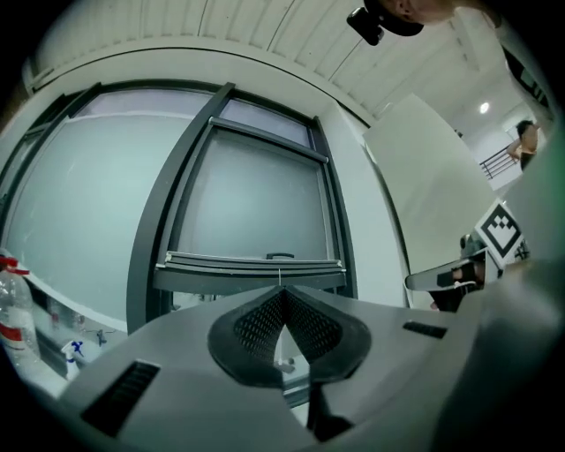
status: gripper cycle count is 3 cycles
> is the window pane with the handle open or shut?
looks shut
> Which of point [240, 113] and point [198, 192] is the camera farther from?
point [240, 113]
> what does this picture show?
a wide-angle view from a gripper pointed at a dark-framed frosted window in a white room, with a couple of bottles at the left and people partly visible at the right.
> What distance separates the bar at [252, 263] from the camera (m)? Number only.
0.492
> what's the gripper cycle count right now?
3 cycles
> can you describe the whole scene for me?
a fisheye view looks past a gripper with two dark, textured fingers toward a large dark-framed window with frosted panes. there's a clear plastic bottle with a red cap and a spray bottle on the left, and a black and white square marker on the right. part of a person's head shows at the top, and someone else is in the background on the right under a white ceiling.
